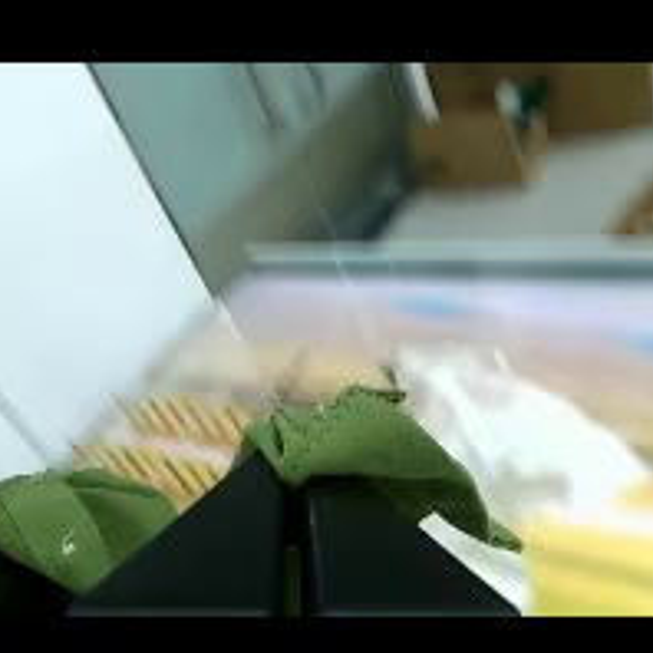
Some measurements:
From the viewpoint of this photo, point x=453, y=440 is 90.7cm away.
The distance of point x=334, y=493 from point x=268, y=496 is about 1.2cm.
Point x=159, y=575 has a depth from the camera of 10.2cm.
